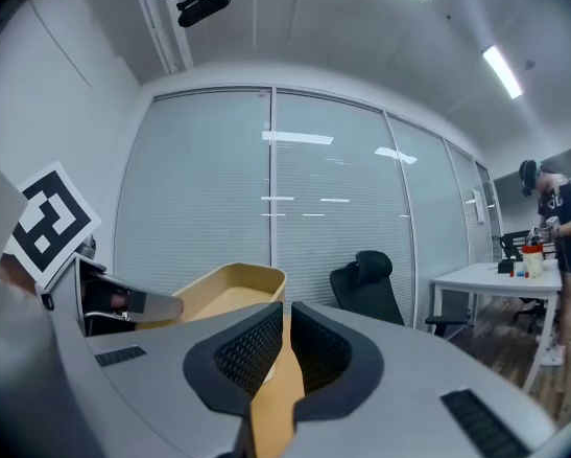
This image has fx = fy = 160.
- the container at column 224, row 289 camera range: 23.3cm
- the container at column 224, row 289 to pixel column 158, row 188 dist: 100.5cm
- pixel column 261, row 251 depth value: 89.3cm
- est. distance pixel column 403, row 206 to pixel column 252, row 283: 130.9cm
- pixel column 252, row 283 depth: 22.9cm
- camera depth of pixel column 241, row 108: 97.5cm
- pixel column 413, row 177 camera depth: 111.9cm
- depth reading for pixel column 414, row 236: 103.5cm
